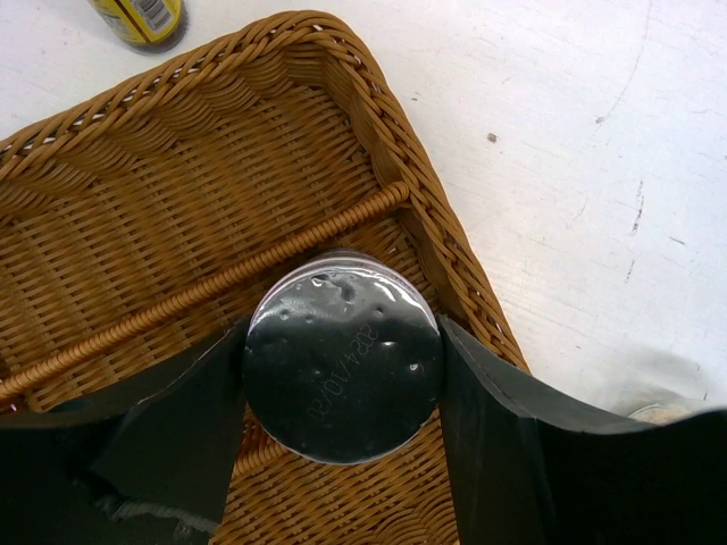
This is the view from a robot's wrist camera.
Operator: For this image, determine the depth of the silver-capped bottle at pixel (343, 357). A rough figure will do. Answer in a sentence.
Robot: In this image, the depth of the silver-capped bottle at pixel (343, 357) is roughly 5 inches.
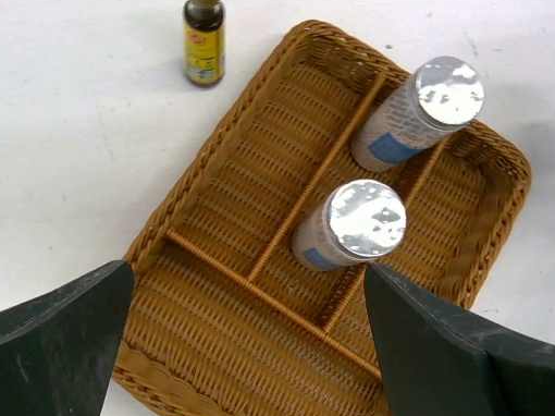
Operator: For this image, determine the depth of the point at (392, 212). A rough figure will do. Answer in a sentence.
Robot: In this image, the depth of the point at (392, 212) is roughly 12 inches.
